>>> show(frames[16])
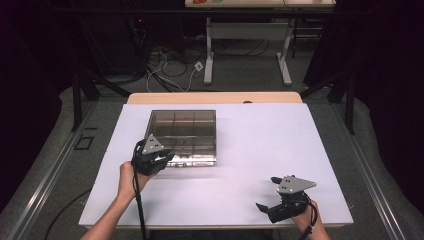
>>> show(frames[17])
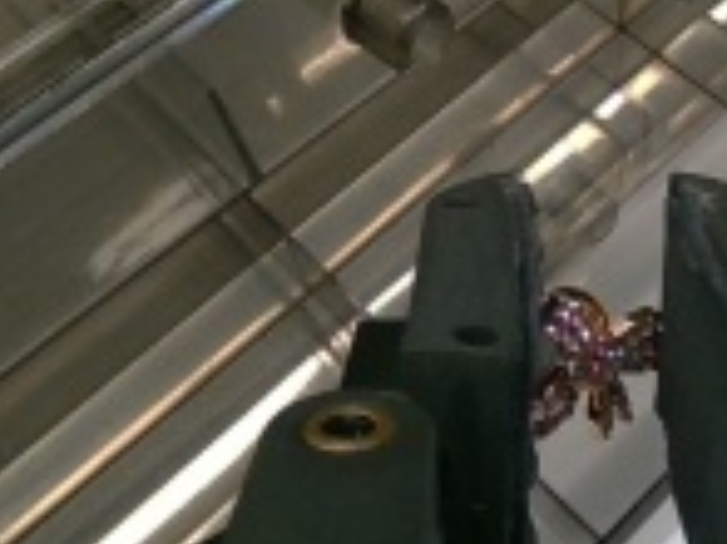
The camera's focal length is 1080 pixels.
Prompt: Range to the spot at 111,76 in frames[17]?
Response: about 11.6cm

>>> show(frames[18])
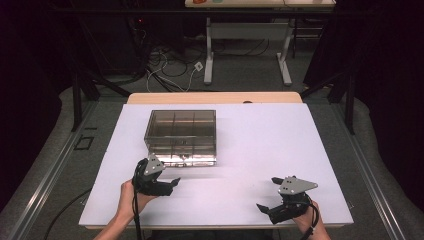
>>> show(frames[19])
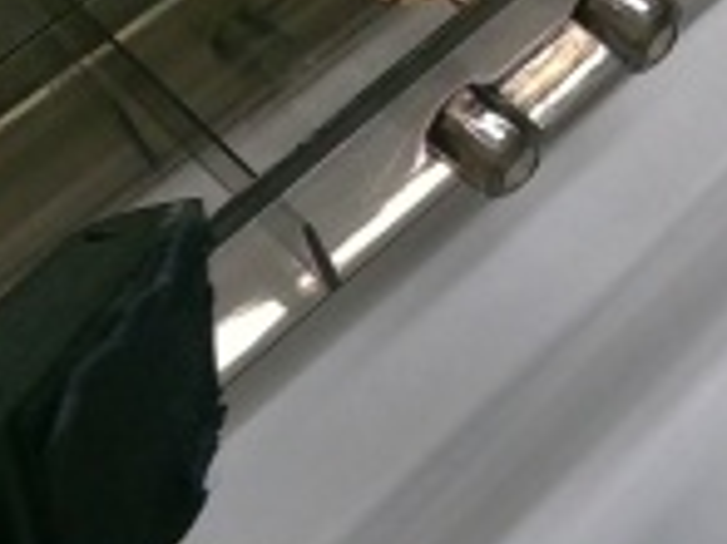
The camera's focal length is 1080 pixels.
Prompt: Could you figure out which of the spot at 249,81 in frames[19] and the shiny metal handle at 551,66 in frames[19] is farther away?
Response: the spot at 249,81 in frames[19]

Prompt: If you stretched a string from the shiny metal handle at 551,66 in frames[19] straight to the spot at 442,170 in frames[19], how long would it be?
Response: about 1.9cm

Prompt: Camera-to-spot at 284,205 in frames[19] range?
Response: about 11.5cm

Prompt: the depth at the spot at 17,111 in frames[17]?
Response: about 11.3cm

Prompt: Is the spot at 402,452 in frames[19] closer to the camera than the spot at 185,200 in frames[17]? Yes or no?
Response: no

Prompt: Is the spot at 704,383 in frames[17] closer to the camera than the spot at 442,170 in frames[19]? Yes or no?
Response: yes

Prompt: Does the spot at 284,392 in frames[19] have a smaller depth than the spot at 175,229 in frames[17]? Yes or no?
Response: no

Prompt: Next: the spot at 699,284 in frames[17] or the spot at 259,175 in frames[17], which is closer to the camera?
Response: the spot at 699,284 in frames[17]

